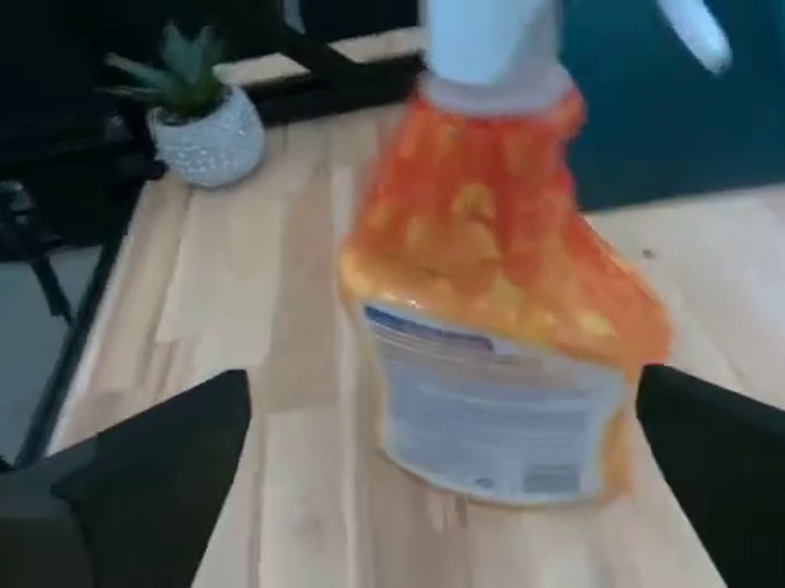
Q1. For which would a laser rangefinder at the camera measure a longer light flight time: the bottle seen at (511, 319) or the plant?
A1. The plant

Q2. Which of the plant or the bottle seen at (511, 319) sits with a smaller gap to the image's lower border?
A2. The bottle

Q3. From the camera's view, to which side is the plant displaced from the gripper, right or left?
A3. Left

Q4. If the bottle seen at (511, 319) tows the plant behind it, which way is the pair heading in the image, left or right?
A4. Right

Q5. When adding a border on one side to centre the bottle seen at (511, 319), which side gets the border, left or right?
A5. Right

Q6. If the camera were focused on the bottle seen at (511, 319), would switching to the plant mean focusing nearer?
A6. No

